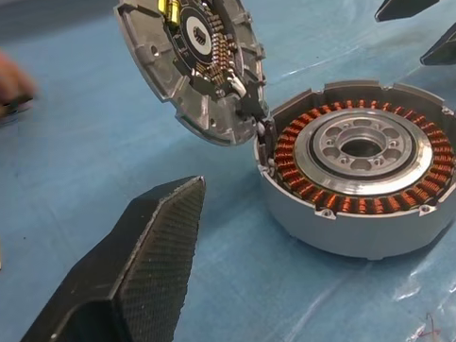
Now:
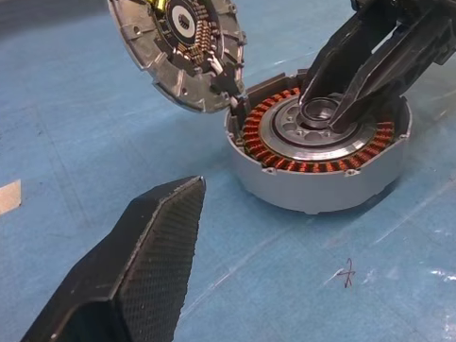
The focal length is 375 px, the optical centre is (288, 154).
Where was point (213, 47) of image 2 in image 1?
[232, 64]
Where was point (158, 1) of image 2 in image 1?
[171, 12]
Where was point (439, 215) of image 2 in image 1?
out of view
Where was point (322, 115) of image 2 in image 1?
[366, 137]
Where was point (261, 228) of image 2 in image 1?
[312, 280]
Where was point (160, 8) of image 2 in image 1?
[175, 20]
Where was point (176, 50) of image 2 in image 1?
[194, 71]
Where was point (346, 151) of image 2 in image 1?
[408, 181]
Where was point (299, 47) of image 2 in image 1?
[305, 57]
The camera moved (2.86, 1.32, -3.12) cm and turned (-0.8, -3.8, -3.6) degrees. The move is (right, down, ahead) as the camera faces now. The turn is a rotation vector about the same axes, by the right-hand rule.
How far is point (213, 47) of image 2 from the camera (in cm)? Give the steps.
Same point in image 1: (232, 64)
Lens distortion: small
Without the rotation = (232, 64) rotated by (0.8, 3.8, 3.6) degrees = (263, 57)
Parallax in x = 263 - 213 = 50 px
Pixels from centre = 263 - 288 = -25 px
Depth = (focal length * move right - pixels from centre * move ahead) / parallax = (375 * 2.86 - (-25) * (-3.12)) / 50 = (1072.5 - 78) / 50 = 994.5 / 50 = 19.9 cm
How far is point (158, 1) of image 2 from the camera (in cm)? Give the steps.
Same point in image 1: (171, 12)
Lens distortion: small
Without the rotation = (171, 12) rotated by (0.8, 3.8, 3.6) degrees = (206, 2)
Parallax in x = 206 - 158 = 48 px
Pixels from centre = 206 - 288 = -82 px
Depth = (focal length * move right - pixels from centre * move ahead) / parallax = (375 * 2.86 - (-82) * (-3.12)) / 48 = (1072.5 - 255.84) / 48 = 816.66 / 48 = 17.0 cm
